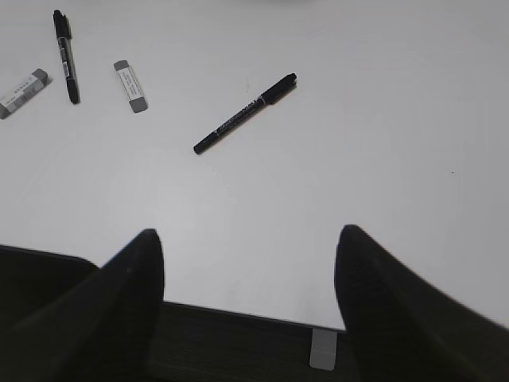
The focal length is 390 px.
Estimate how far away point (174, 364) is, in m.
0.91
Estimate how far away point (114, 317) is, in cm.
8.2
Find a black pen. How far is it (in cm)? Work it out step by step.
Location: (271, 95)
Opposite edges: (195, 153), (296, 77)
Span in the image = sqrt((296 - 195)**2 + (153 - 77)**2) = 126 px
Real span ~ 13.5 cm
Distance from the camera = focal length * real span / span in the image = 390 * 13.5 / 126 = 41.8 cm
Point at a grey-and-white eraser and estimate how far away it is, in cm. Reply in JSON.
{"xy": [130, 81], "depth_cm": 40.8}
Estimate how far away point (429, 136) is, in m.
0.39
